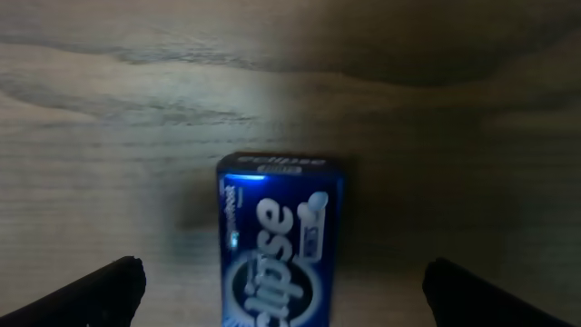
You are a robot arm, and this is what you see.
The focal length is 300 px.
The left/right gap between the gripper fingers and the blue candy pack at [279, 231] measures 0.3 centimeters to the left.
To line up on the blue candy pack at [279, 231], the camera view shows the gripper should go up.
